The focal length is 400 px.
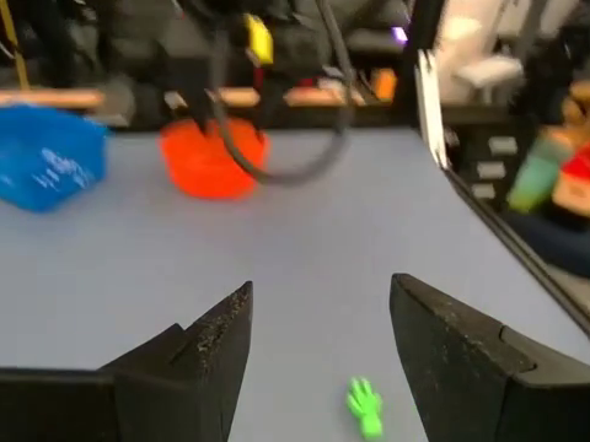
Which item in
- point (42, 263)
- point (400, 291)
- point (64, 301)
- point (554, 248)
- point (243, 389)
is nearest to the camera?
point (400, 291)

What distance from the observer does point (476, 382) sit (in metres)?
0.067

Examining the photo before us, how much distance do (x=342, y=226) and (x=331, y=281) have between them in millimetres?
82

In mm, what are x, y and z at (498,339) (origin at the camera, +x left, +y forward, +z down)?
(-35, 69, 20)

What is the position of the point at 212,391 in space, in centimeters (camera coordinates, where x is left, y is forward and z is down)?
(1.4, 6.6, 2.9)

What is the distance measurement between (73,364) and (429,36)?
560 mm

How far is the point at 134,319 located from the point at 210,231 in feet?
0.388

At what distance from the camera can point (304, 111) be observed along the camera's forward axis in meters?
0.599

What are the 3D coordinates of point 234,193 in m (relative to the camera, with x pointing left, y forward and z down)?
(0.066, 0.426, -0.030)

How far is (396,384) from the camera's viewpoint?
0.268 meters

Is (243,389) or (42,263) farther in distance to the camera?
(42,263)

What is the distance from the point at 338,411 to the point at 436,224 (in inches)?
9.54

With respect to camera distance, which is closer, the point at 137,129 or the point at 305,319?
the point at 305,319

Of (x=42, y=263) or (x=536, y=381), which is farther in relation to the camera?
(x=42, y=263)

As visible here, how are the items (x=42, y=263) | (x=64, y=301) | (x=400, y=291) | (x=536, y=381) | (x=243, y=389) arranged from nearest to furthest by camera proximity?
(x=536, y=381) → (x=400, y=291) → (x=243, y=389) → (x=64, y=301) → (x=42, y=263)

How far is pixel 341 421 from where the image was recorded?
244mm

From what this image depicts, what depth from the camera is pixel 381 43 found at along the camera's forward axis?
0.825 metres

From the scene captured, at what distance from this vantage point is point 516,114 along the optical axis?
2.196ft

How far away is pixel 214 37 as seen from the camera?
28.6cm

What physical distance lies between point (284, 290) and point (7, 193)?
0.288m

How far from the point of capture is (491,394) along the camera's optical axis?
6.3 centimetres

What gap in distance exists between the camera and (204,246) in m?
0.365

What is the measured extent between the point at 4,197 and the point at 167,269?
20.1 cm
